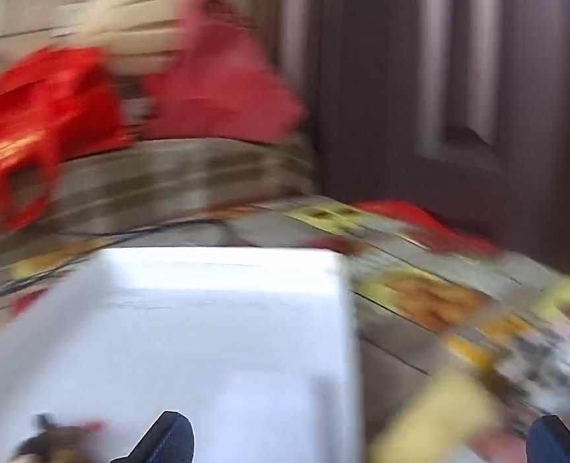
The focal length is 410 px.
Question: Tell me the distance from the viewpoint to the white box at column 207, row 353.
Answer: about 28.4cm

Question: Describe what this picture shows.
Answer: A blurry view of a white tray on a surface with food pictures on it, with red bags on a plaid seat or bedding and a dark paneled surface behind.

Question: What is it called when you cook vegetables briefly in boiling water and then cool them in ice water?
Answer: Blanching

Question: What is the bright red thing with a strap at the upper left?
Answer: It looks like a red bag.

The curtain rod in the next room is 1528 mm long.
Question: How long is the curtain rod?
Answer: The curtain rod is 1528 mm long.

Question: Distance, the small brown toy at column 42, row 462 to the spot at column 430, row 353?
Answer: about 27.4cm

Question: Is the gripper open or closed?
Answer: The gripper is open.

